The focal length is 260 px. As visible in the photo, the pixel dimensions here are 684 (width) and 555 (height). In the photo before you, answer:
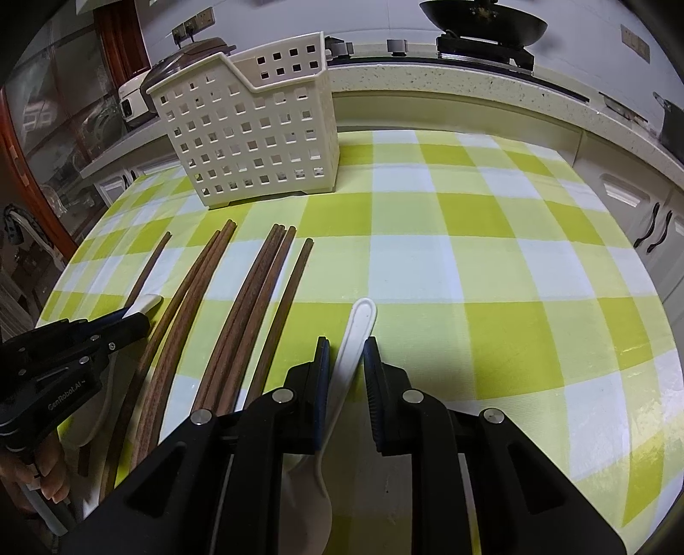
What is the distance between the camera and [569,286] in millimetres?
135

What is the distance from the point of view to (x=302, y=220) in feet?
0.69

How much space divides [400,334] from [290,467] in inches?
3.51

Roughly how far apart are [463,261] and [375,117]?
296mm

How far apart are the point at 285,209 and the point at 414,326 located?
15.1 centimetres

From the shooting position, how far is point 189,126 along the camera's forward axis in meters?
0.17

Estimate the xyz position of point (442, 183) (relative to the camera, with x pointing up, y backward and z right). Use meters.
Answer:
(0.092, -0.221, 0.091)

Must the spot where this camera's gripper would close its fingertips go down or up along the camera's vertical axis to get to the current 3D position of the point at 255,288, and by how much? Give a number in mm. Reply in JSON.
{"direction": "up", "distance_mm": 33}

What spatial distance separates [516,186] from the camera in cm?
21.1

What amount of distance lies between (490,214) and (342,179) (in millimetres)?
140

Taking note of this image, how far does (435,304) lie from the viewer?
0.476ft

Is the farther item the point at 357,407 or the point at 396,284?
the point at 396,284

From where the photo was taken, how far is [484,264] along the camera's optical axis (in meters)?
0.16

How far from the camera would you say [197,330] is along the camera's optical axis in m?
0.15

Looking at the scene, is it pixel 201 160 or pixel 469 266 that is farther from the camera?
pixel 201 160

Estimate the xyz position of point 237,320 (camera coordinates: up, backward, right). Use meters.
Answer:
(-0.024, -0.152, -0.065)

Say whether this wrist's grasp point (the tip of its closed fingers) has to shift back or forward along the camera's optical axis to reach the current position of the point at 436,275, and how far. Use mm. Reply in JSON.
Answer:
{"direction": "forward", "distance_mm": 28}

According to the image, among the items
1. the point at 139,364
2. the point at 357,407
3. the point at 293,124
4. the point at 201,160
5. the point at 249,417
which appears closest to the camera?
the point at 249,417

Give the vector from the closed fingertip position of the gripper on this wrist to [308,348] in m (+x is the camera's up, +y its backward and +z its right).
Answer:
(0.001, -0.009, -0.020)

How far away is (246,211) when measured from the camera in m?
0.23

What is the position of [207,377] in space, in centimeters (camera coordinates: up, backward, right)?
(-5.5, -13.0, -7.8)

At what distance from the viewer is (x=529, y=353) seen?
0.12 meters

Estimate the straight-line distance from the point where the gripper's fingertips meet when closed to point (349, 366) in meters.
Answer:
0.007

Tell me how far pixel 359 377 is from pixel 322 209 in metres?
0.14

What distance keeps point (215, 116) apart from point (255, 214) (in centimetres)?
9.9

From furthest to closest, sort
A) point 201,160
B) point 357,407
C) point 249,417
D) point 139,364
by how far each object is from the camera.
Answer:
point 201,160 → point 139,364 → point 357,407 → point 249,417

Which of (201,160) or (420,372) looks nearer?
(420,372)
